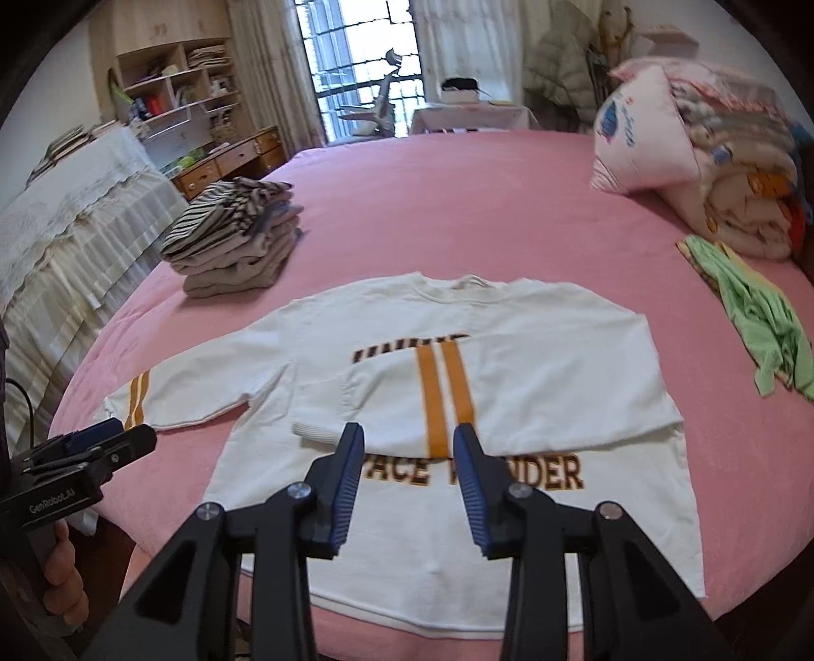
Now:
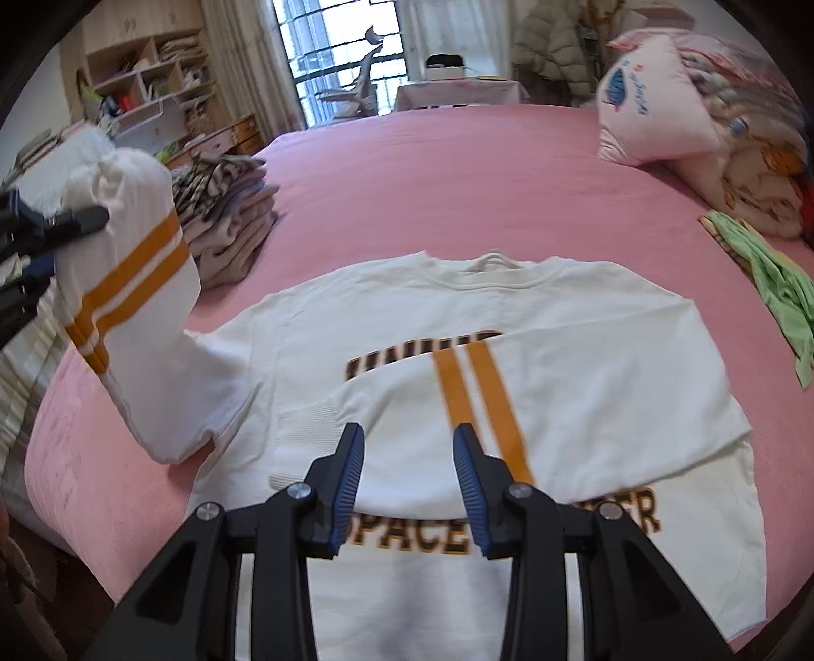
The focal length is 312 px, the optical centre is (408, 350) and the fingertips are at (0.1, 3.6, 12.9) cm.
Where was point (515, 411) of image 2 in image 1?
[471, 390]
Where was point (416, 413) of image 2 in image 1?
[400, 388]
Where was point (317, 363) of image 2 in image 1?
[330, 351]
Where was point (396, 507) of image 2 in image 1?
[379, 446]
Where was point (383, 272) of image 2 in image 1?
[385, 287]
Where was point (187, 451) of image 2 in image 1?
[225, 410]
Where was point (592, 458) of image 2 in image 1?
[527, 427]
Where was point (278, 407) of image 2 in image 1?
[300, 380]
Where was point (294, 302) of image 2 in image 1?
[314, 307]
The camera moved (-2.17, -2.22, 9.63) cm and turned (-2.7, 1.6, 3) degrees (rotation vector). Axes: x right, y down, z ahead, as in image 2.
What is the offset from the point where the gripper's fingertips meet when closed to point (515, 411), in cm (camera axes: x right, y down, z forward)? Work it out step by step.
Match in image 1: (471, 390)
Lens distortion: too large to triangulate
Depth by eye: about 21.4 cm
Right of the camera: about 7.8 cm
Down from the camera: about 4.4 cm
From the fingertips = (right, down, depth) - fingertips = (7.8, 4.4, 21.4) - (0.1, 3.6, 12.9) = (7.7, 0.8, 8.5) cm
Between the fingers? no
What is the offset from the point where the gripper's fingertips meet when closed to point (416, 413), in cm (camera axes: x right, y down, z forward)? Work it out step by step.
Match in image 1: (400, 388)
Lens distortion: small
Corrected for the turn = (400, 388) rotated by (2.7, -1.6, -3) degrees = (393, 374)
Disparity in y = 374 - 413 = -39 px
Pixels from centre = 374 - 350 = 24 px
Depth = (focal length * move down - pixels from centre * move ahead) / disparity = (312 * (-2.22) - 24 * 9.63) / (-39) = (-692.64 - 231.12) / (-39) = -923.76 / (-39) = 23.7 cm
Right of the camera = (x - centre x) * depth / focal length = (416 - 408) * 23.7 / 312 = 0.6 cm
Down from the camera = (y - centre y) * depth / focal length = (413 - 350) * 23.7 / 312 = 4.8 cm
From the fingertips = (right, down, depth) - fingertips = (0.6, 4.8, 23.7) - (0.1, 3.6, 12.9) = (0.5, 1.2, 10.8) cm
Between the fingers? no
